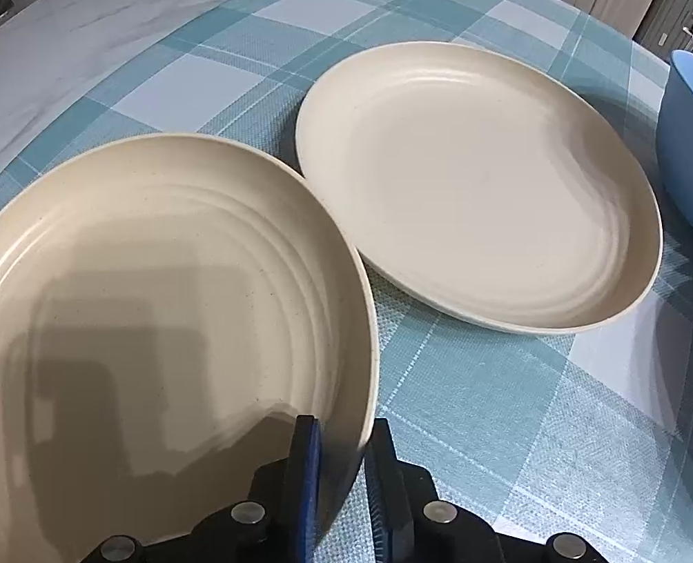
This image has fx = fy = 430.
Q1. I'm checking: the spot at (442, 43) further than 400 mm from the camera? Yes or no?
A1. no

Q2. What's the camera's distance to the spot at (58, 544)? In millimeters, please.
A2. 108 mm

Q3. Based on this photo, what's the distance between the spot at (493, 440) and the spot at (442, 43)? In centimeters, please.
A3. 23.1 cm

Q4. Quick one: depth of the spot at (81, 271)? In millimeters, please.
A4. 160 mm

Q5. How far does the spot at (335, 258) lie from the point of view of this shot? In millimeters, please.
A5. 145 mm

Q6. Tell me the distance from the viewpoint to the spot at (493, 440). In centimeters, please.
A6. 15.2 cm

